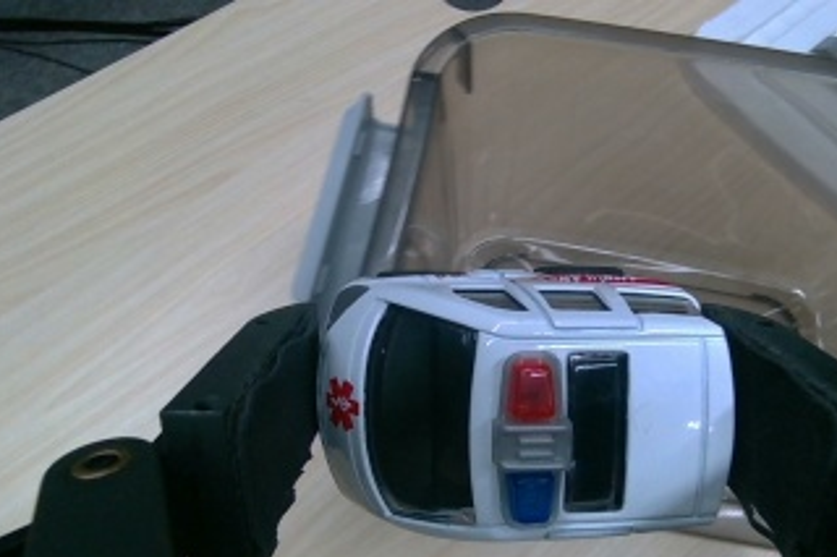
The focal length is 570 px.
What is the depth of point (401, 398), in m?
0.084
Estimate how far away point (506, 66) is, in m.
0.216
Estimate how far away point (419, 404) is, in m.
0.084
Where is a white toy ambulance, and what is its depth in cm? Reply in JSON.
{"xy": [532, 401], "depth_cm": 7.6}
